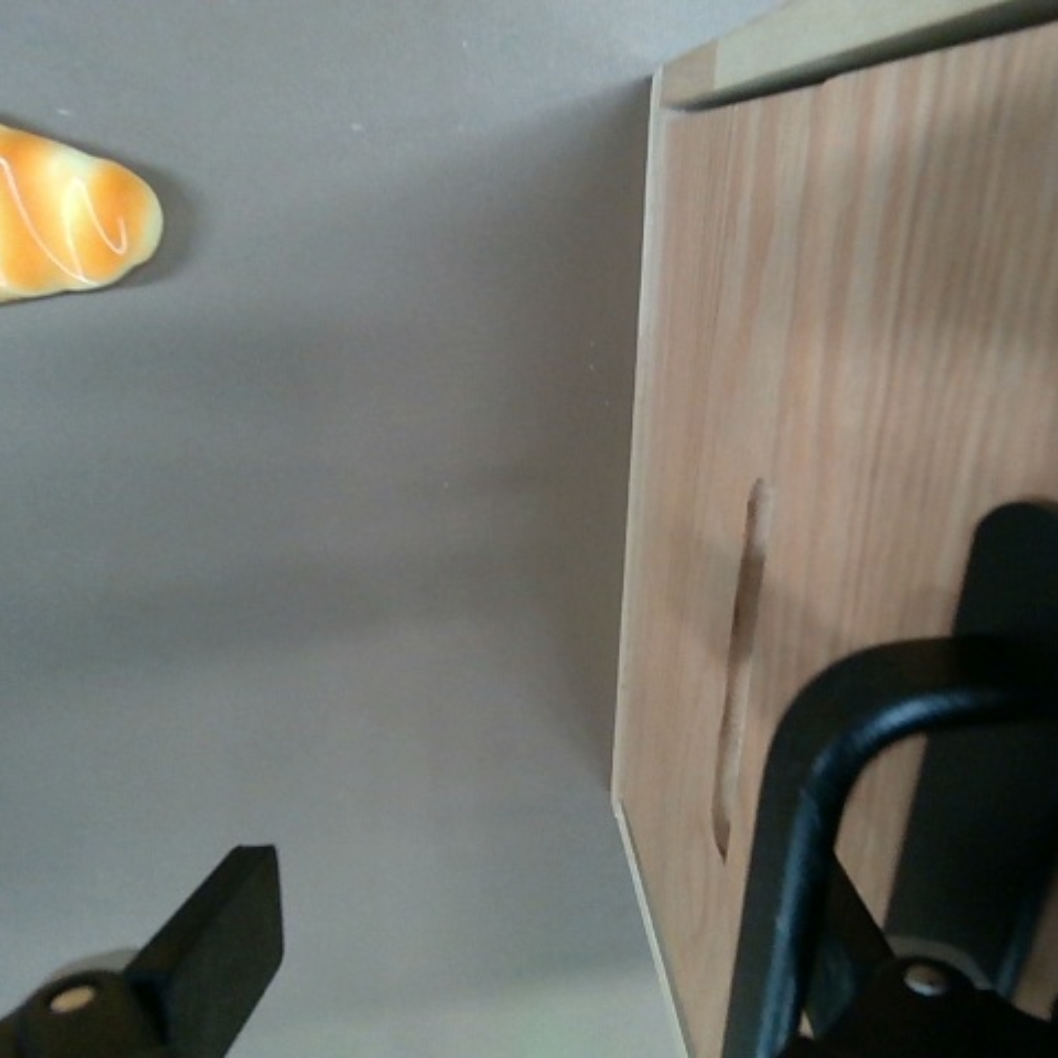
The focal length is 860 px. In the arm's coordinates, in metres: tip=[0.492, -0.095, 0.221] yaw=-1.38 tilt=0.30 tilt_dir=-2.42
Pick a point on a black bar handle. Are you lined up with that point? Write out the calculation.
Black bar handle: at (935, 726)
Going straight down, the gripper lands at: (476, 455)
Gap right in the image ≈ 0.055 m
Gap up in the image ≈ 0.042 m, ignoring height (the point only appears below the landing spot because of the viewpoint)
Image right, in the arm's axes = (cos(yaw), sin(yaw)) = (cos(-1.38), sin(-1.38)) = (0.190, -0.982)
Image up, in the arm's axes = (-sin(yaw), cos(yaw)) = (0.982, 0.190)
Move = gap right × image right + gap up × image up = 0.055 × (0.190, -0.982) + 0.042 × (0.982, 0.190) = (0.052, -0.046) m
Goal = tip + move = (0.492, -0.095) + (0.052, -0.046) = (0.544, -0.141) m
Length of the move = √(0.052² + (-0.046)²) = 0.069 m
Lined up (within 0.02 m)? 0.069 ≥ 0.02, so no
